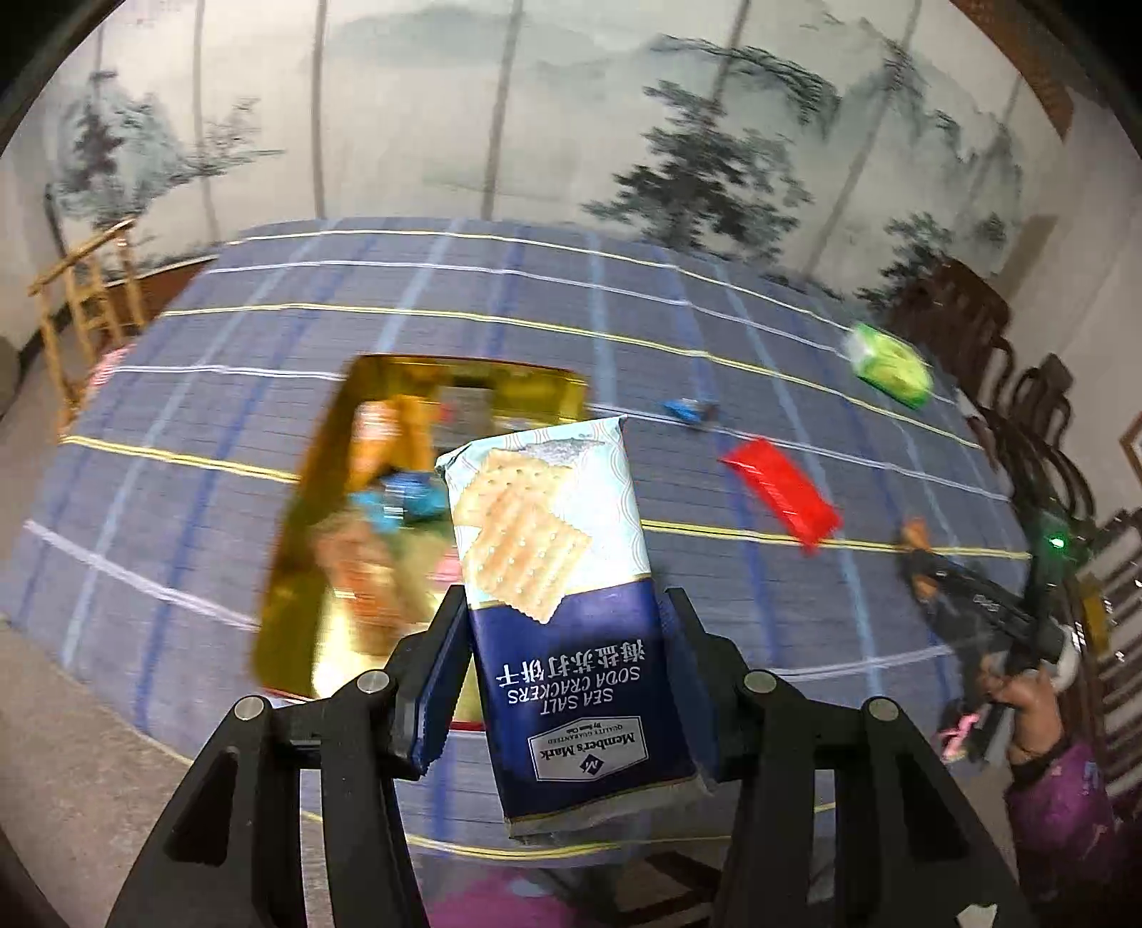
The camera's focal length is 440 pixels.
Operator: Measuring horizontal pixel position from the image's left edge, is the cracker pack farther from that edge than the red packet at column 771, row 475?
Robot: no
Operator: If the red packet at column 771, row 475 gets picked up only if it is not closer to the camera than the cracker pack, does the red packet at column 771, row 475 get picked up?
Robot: yes
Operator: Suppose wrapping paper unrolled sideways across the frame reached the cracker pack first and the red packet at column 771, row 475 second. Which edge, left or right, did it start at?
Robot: left
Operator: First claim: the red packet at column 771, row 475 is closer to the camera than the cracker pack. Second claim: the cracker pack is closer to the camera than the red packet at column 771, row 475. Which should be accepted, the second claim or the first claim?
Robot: the second claim
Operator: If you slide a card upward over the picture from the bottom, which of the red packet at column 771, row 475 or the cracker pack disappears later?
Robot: the red packet
